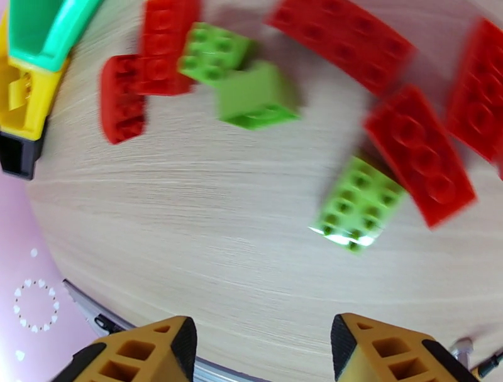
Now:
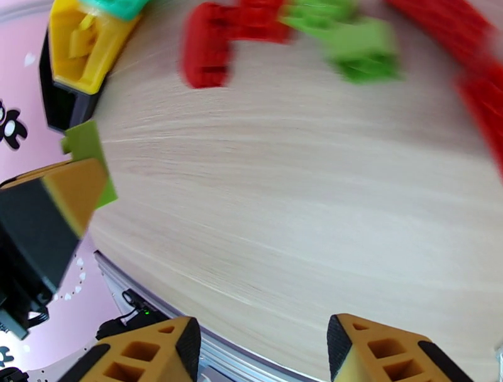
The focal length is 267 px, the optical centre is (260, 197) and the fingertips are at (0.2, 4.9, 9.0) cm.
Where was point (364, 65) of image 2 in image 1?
[258, 114]
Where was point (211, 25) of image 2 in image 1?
[120, 79]
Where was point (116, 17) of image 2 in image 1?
[43, 69]
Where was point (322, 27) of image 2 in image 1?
[217, 78]
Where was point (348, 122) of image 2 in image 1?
[255, 163]
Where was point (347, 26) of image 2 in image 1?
[240, 75]
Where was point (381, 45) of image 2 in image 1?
[271, 99]
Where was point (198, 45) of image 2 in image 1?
[109, 102]
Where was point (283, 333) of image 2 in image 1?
[240, 348]
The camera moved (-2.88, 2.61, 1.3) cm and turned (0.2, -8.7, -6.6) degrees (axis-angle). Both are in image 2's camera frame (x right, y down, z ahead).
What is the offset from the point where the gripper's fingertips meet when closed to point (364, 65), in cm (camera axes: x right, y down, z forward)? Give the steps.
Same point in image 1: (258, 114)
Lens distortion: too large to triangulate
Depth ≈ 11.0 cm
Right of the camera ≈ 5.1 cm
Down from the camera ≈ -6.5 cm
From the fingertips = (right, down, depth) - fingertips = (5.1, -6.5, 11.0) - (0.2, 4.9, 9.0) = (4.9, -11.4, 2.0) cm
Is that point where the fingertips would close? no
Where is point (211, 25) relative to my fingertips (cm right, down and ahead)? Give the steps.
Same point in image 1: (120, 79)
Lens distortion: too large to triangulate
Depth ≈ 14.3 cm
Right of the camera ≈ -3.2 cm
Down from the camera ≈ -11.3 cm
From the fingertips = (right, down, depth) - fingertips = (-3.2, -11.3, 14.3) - (0.2, 4.9, 9.0) = (-3.4, -16.2, 5.3) cm
Is that point where the fingertips would close? no
